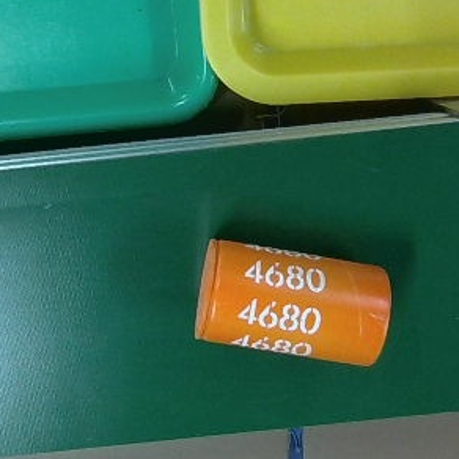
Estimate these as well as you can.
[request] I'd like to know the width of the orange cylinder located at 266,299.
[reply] 4.5 centimeters
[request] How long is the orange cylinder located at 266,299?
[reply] 8.4 centimeters
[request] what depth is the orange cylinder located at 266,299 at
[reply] 31.6 centimeters
